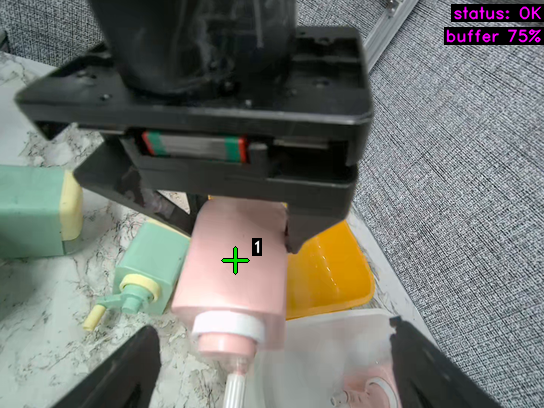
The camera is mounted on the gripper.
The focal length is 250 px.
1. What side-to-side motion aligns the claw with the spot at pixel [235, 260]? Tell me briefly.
Close to 1.8 centimeters to the left.
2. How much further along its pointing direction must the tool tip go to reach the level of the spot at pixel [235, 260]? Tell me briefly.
The spot at pixel [235, 260]: 2.5 centimeters.
